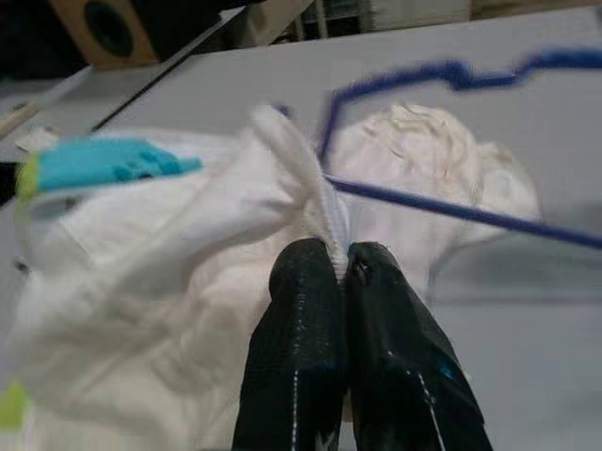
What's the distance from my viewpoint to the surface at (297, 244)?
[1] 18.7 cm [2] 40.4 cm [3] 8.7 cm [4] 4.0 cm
3
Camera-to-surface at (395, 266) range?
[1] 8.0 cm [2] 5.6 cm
1
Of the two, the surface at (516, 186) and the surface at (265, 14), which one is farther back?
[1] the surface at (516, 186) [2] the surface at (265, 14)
2
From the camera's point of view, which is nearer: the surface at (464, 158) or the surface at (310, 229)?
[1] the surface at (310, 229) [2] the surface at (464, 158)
1
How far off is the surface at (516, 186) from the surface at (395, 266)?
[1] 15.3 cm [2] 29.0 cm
2
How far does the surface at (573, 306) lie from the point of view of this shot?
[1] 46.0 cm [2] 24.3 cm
2
